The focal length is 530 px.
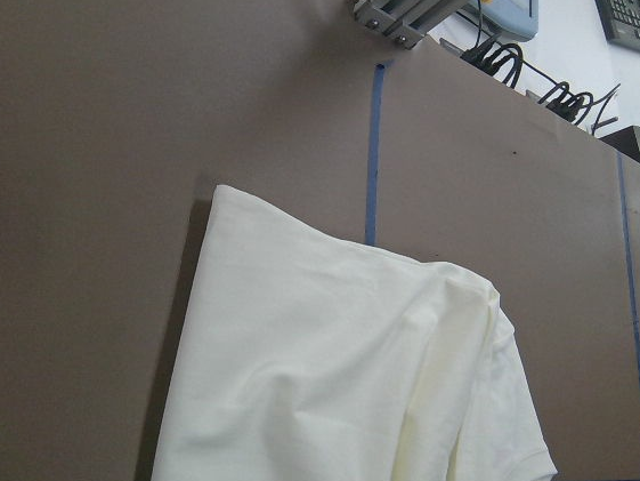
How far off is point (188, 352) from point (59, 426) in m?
0.076

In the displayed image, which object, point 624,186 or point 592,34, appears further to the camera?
point 592,34

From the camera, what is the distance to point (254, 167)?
1.215ft

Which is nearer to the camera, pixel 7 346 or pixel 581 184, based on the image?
pixel 7 346

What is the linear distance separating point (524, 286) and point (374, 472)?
251 mm

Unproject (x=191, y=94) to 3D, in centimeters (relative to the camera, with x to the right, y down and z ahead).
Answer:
(-8.6, -9.7, 35.6)

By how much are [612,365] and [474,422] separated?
0.239 meters

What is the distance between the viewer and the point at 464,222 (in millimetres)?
483

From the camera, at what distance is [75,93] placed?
314 mm

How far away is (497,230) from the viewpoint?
1.663 ft

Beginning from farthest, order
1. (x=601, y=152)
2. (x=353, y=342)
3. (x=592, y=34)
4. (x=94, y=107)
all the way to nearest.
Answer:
(x=592, y=34)
(x=601, y=152)
(x=353, y=342)
(x=94, y=107)

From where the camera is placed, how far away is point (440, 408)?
16.03 inches

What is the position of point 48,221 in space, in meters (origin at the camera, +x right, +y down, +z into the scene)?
(-0.147, -0.010, 0.289)

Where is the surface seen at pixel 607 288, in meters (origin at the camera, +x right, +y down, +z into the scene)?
(0.326, 0.054, 0.596)

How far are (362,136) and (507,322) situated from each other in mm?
215

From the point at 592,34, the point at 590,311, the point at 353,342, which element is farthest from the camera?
the point at 592,34

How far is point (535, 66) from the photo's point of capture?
802mm

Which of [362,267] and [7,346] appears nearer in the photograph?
[7,346]

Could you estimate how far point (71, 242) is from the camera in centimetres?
29.3

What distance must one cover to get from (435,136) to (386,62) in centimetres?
8.0

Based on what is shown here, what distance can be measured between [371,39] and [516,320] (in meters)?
0.288

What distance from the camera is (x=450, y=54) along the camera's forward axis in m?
0.527

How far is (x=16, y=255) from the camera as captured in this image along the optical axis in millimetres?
277
